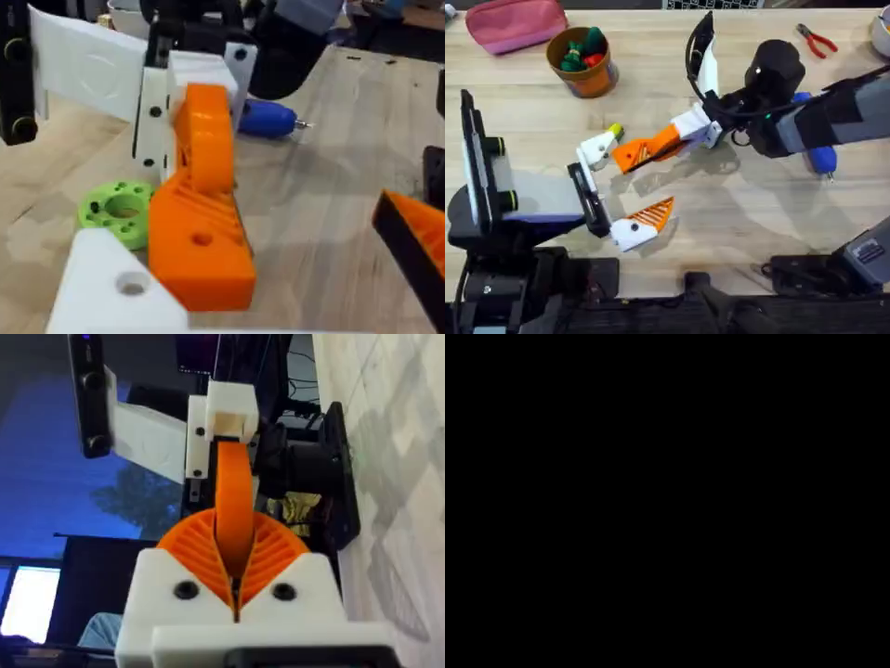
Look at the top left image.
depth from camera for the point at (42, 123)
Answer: About 22.1in from the camera.
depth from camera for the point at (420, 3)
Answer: About 77.1in from the camera.
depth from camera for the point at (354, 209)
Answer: About 18.4in from the camera.
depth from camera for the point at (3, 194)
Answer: About 17.0in from the camera.
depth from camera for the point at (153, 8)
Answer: About 13.3in from the camera.
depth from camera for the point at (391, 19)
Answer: About 60.1in from the camera.
